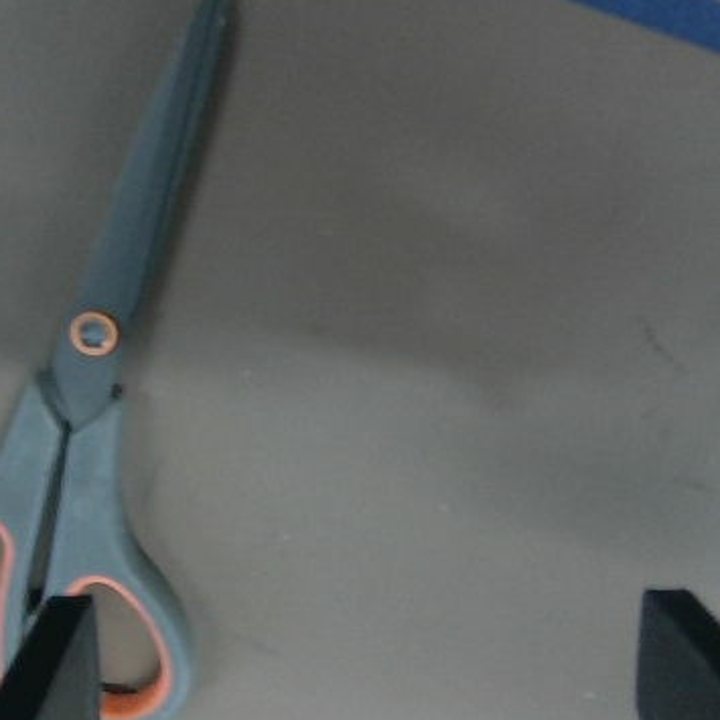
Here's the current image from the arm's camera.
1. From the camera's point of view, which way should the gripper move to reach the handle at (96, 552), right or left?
left
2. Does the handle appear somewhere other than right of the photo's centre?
yes
